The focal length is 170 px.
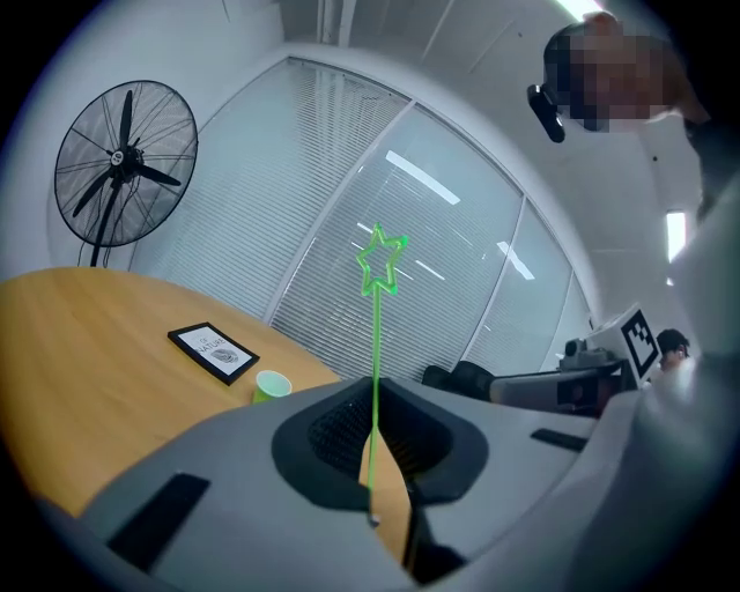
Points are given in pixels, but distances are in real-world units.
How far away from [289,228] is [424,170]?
32.34 inches

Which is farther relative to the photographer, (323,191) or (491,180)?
(491,180)

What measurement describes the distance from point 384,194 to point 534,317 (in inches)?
58.67

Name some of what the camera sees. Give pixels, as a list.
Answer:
- star stick (375, 335)

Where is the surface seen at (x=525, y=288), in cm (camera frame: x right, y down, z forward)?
(116.1, -5.5, 108.0)

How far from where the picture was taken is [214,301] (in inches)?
22.02

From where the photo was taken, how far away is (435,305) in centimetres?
93.7

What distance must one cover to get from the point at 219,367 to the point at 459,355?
1.146 m

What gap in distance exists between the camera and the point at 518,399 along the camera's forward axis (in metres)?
0.108

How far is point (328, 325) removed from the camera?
0.847 meters

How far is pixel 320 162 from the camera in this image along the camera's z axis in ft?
2.489

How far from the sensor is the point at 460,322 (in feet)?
3.204

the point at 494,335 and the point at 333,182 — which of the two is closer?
the point at 333,182

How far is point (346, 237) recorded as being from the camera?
830 millimetres

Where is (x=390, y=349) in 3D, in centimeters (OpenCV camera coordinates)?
(9.4, 29.0, 90.7)

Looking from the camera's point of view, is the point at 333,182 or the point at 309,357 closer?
the point at 309,357

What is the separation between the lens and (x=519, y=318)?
108.6 centimetres

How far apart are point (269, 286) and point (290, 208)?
1.281 ft
